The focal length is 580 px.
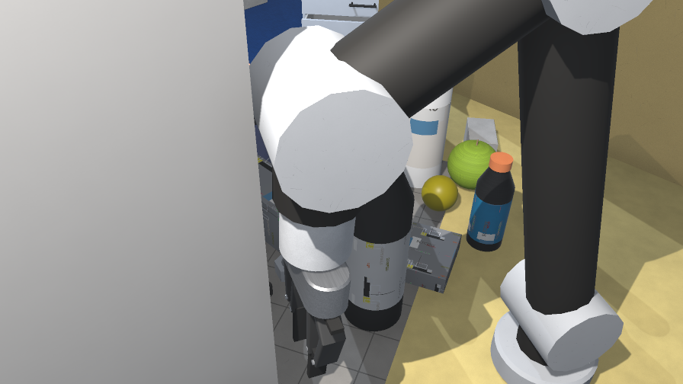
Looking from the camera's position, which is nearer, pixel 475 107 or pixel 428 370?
pixel 428 370

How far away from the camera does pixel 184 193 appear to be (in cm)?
36.7

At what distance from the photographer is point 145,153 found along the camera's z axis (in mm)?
335

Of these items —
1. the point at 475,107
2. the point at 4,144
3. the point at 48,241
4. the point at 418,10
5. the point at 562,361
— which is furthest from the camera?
the point at 475,107

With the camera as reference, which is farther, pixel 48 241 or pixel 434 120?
pixel 434 120

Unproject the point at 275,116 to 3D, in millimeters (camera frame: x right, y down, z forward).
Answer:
(-40, -45, 350)

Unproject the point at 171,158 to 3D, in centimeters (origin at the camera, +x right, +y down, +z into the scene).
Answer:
(-10.1, -2.0, 34.7)

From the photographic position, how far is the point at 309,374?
0.532 meters

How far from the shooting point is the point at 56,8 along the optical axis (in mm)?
267

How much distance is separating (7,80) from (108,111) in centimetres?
5.1

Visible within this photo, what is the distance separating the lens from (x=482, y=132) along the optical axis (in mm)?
1005

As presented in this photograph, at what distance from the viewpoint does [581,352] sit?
61.7 cm

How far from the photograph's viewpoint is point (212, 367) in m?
0.474

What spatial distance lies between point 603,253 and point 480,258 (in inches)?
7.16

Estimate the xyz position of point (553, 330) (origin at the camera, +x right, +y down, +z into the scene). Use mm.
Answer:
(215, 140, 593)

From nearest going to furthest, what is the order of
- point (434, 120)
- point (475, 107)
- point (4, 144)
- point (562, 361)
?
point (4, 144) → point (562, 361) → point (434, 120) → point (475, 107)

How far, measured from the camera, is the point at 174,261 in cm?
39.0

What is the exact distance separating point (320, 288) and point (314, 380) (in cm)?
28.0

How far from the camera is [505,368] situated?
0.666 m

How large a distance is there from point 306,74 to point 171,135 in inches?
3.44

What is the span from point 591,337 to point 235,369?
365 mm

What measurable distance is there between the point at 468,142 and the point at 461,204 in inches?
3.93

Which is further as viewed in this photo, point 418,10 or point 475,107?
point 475,107
